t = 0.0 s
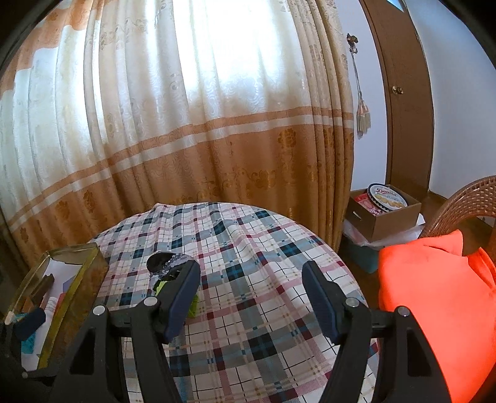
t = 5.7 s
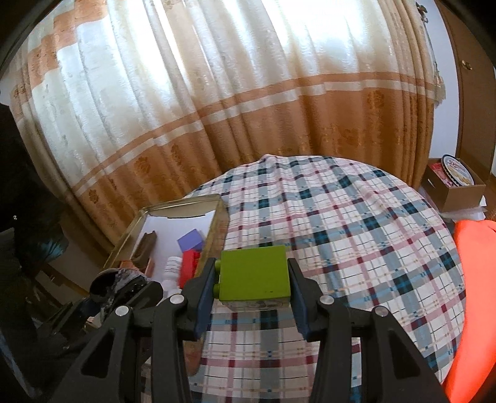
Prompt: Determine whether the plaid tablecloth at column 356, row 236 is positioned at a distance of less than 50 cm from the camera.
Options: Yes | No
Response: Yes

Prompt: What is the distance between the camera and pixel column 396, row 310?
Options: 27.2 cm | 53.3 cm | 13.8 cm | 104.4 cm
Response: 13.8 cm

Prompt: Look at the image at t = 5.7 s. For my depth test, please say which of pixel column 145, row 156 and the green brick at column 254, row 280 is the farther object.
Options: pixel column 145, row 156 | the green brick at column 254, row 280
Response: pixel column 145, row 156

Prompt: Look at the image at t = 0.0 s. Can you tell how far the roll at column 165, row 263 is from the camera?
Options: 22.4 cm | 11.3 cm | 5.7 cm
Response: 22.4 cm

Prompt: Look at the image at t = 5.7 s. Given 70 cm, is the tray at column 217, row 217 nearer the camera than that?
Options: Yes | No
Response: Yes

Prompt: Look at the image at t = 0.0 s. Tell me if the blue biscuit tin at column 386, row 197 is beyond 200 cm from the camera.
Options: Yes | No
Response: No

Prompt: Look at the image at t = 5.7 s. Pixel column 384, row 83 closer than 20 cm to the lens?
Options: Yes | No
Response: No

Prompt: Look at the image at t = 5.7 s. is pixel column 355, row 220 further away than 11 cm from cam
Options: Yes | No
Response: Yes

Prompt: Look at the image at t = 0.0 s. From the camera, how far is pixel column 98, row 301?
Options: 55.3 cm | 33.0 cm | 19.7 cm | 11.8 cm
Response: 19.7 cm

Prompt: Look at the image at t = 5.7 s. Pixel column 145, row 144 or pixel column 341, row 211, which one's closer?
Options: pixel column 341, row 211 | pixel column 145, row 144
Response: pixel column 341, row 211

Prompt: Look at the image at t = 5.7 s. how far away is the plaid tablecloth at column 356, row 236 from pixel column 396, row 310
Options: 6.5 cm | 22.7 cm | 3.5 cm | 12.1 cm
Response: 12.1 cm

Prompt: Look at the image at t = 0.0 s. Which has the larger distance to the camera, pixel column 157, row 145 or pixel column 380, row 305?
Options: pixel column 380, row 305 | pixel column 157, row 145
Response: pixel column 157, row 145

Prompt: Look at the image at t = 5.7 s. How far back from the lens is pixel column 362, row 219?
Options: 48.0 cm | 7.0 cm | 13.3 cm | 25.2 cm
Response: 25.2 cm

